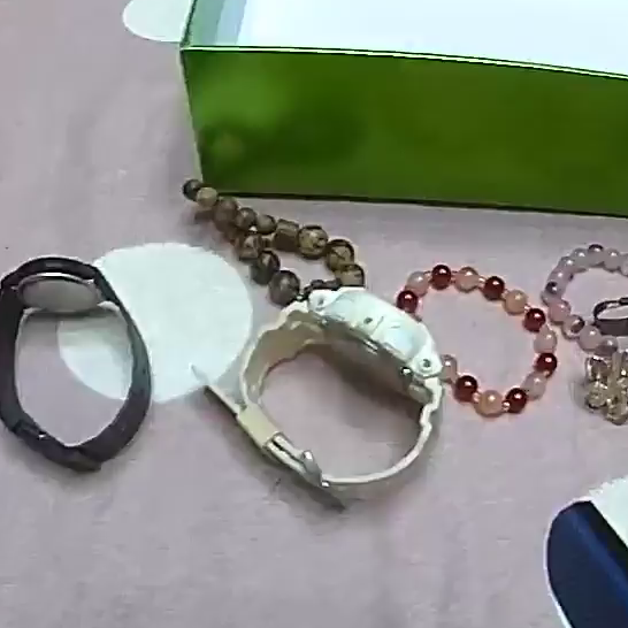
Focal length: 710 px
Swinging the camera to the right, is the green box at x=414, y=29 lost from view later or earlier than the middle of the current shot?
later
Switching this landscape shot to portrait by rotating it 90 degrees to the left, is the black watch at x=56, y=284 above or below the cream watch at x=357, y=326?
below
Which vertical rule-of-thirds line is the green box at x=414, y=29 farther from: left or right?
left
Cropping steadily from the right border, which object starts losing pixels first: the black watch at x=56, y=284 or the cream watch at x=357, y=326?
the cream watch
